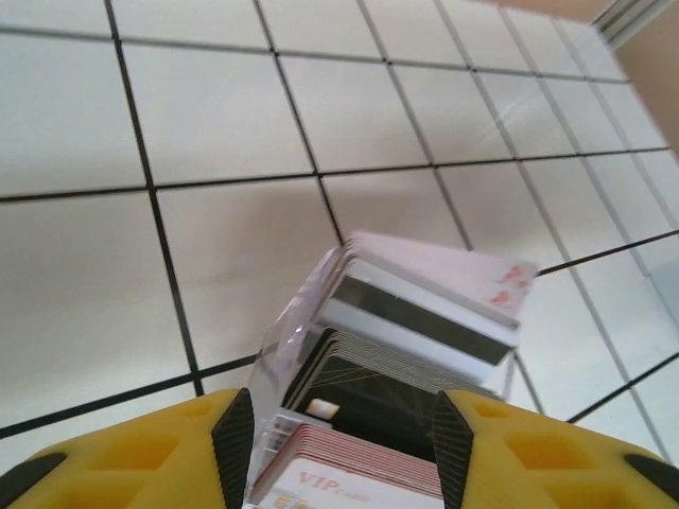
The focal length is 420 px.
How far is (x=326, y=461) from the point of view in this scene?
152 mm

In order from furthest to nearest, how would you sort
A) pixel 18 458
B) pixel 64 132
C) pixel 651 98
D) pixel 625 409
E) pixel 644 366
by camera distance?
pixel 651 98 → pixel 644 366 → pixel 625 409 → pixel 64 132 → pixel 18 458

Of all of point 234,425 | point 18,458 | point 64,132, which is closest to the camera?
point 234,425

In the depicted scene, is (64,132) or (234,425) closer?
(234,425)

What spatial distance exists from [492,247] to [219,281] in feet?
0.660

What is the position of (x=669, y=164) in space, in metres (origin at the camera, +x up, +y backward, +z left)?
(0.110, -0.495, -0.396)

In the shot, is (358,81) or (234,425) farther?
(358,81)

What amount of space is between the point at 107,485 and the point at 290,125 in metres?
0.247

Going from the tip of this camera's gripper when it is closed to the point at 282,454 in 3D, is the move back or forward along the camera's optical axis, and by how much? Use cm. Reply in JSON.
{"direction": "forward", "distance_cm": 6.1}

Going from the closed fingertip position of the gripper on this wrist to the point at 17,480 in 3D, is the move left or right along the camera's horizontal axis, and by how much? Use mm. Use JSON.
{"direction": "left", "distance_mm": 46}

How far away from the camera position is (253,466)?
16.6 centimetres

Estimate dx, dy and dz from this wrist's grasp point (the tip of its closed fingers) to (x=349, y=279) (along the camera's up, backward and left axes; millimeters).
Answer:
(25, -73, -3)

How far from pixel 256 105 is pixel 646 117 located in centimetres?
51.1

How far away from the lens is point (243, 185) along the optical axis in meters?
0.243

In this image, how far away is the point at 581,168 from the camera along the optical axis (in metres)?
0.408

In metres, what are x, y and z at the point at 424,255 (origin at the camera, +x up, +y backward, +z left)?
(0.001, -0.176, -0.037)

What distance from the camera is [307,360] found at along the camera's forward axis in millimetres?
166

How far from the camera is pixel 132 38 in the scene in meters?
0.250

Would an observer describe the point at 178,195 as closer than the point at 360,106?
Yes

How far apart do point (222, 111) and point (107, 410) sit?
0.577 ft

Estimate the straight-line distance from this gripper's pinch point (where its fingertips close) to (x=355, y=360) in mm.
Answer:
69

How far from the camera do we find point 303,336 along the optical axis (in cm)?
17.0

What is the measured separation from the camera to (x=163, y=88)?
24.5 centimetres

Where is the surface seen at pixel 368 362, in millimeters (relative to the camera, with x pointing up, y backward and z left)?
(-41, -164, -12)

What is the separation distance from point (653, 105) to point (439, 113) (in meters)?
0.425

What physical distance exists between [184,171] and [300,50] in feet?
0.460

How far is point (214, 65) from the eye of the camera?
26.7 centimetres
